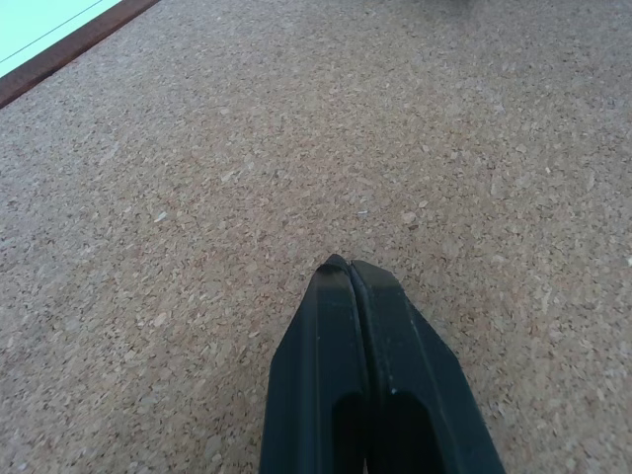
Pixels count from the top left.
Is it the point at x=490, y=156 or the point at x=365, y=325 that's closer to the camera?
the point at x=365, y=325
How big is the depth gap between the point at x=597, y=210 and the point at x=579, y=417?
~2.9 cm
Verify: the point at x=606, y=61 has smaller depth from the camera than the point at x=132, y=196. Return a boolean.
false
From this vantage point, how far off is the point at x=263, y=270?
~11.2 cm
